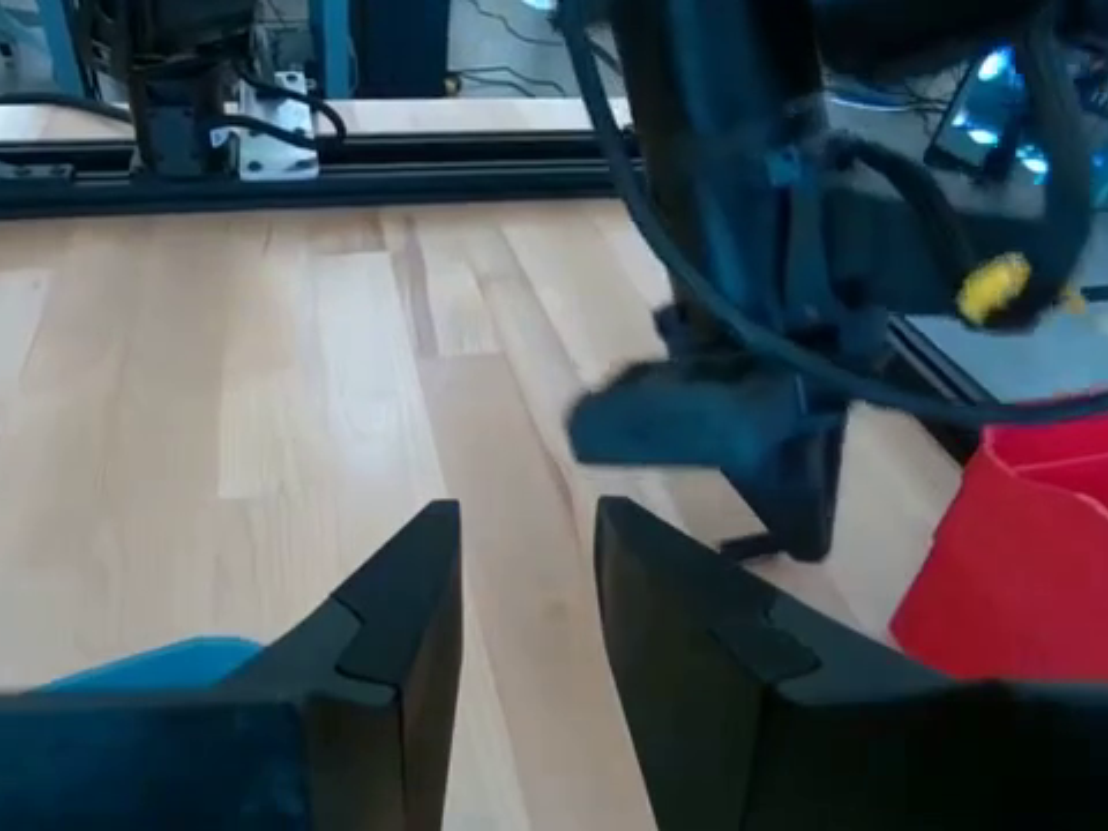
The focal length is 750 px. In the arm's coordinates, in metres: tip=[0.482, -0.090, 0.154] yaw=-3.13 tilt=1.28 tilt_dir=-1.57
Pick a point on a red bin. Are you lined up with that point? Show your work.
Red bin: pixel (1062, 566)
Where the gripper would land if lowered vertically: below the picture
Offset right in the picture: about 0.157 m
Offset up in the picture: about 0.060 m
Picture right, in the arm's axes = (cos(yaw), sin(yaw)) = (cos(-3.13), sin(-3.13)) = (-1.000, -0.012)
Picture up, in the arm's axes = (-sin(yaw), cos(yaw)) = (0.012, -1.000)
Move = offset right * picture right + offset up * picture up = 0.157 * (-1.000, -0.012) + 0.060 * (0.012, -1.000) = (-0.156, -0.062) m
New position = tip + move = (0.482, -0.090) + (-0.156, -0.062) = (0.326, -0.152) m
Length of the move = sqrt((-0.156)^2 + (-0.062)^2) = 0.168 m
Lined up (within 0.02 m)? 0.168 >= 0.02, so no
